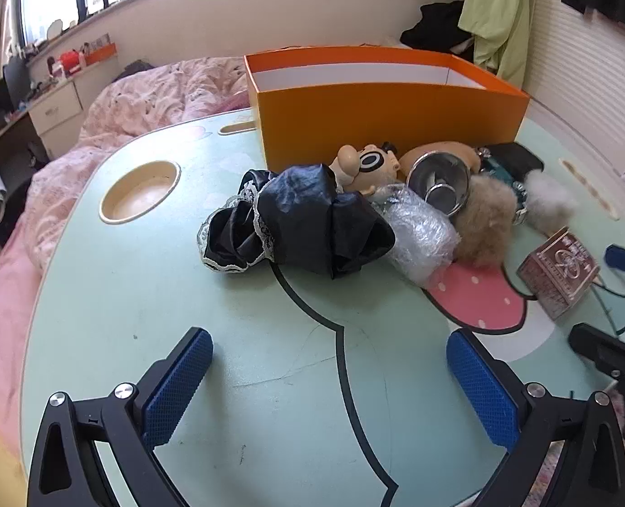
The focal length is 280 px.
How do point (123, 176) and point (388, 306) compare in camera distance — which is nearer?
point (388, 306)

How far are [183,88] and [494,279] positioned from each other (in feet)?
2.866

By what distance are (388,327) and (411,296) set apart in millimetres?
20

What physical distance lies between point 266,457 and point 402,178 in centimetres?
15.9

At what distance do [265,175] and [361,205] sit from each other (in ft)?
0.202

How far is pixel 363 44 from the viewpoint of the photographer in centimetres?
108.7

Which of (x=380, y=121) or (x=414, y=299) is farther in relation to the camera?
(x=380, y=121)

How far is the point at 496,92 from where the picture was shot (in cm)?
15.5

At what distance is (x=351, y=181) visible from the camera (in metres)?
0.148

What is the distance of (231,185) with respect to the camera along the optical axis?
7.26 inches

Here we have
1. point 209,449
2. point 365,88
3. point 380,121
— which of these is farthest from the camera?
point 380,121

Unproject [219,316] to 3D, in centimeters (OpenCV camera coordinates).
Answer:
(-4.4, 3.0, 12.4)

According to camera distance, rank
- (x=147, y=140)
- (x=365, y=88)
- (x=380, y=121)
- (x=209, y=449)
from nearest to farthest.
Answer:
(x=209, y=449) < (x=365, y=88) < (x=380, y=121) < (x=147, y=140)

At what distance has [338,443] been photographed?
0.087 meters

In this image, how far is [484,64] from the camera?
2.379 feet

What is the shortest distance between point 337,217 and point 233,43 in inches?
55.85

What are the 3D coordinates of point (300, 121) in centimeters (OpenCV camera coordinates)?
(-0.8, -7.6, 14.7)

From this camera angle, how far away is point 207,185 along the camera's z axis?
7.39 inches

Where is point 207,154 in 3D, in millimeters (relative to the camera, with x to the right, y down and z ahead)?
(-90, -83, 215)

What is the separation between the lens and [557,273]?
4.17 inches

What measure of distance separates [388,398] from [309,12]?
1454mm

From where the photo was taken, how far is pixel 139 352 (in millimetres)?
111

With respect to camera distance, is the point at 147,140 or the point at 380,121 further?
the point at 147,140
